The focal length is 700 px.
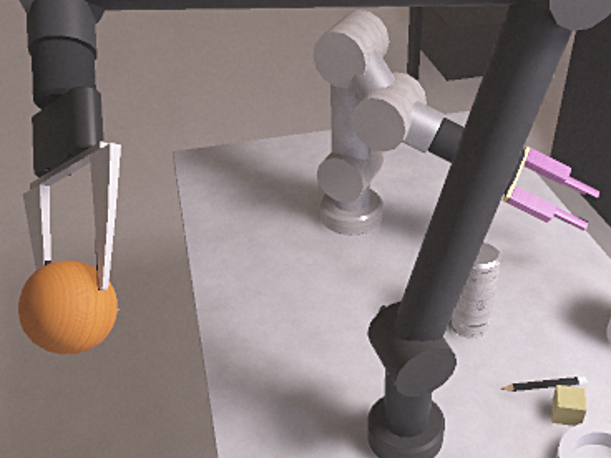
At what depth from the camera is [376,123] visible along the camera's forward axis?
952mm

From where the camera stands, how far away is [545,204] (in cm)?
94.8

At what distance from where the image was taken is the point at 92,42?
606mm

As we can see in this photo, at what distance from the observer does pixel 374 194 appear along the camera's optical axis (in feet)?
3.821

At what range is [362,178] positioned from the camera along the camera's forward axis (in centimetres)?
106.8

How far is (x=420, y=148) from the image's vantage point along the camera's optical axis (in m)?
0.968

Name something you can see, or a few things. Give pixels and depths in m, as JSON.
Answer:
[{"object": "can", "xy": [479, 296], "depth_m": 0.884}, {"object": "cube", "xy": [568, 405], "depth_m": 0.793}]

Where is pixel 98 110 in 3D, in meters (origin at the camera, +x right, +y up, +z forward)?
(-0.160, 0.092, 0.570)

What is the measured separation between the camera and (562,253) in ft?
3.520

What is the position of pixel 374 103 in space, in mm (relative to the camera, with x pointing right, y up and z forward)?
(93, 165, 936)

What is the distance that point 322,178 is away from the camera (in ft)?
3.606

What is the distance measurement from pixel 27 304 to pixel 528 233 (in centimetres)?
82.3
